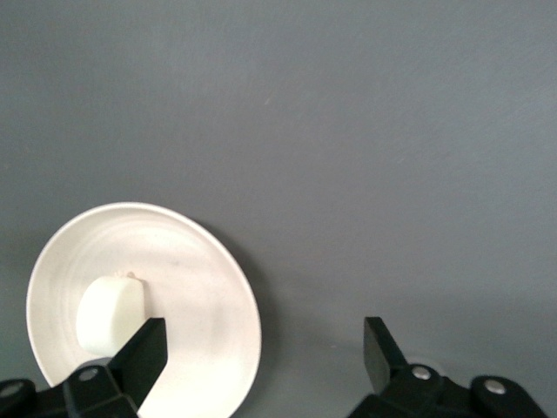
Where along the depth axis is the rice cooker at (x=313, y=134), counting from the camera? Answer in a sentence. I don't see the rice cooker anywhere in the frame.
I'd like the distance from the camera to the spot at pixel (x=459, y=169). Answer in a sentence. It's about 243 mm away.
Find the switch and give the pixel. I don't see a switch.
Where in the image can you see a plate? (x=204, y=286)
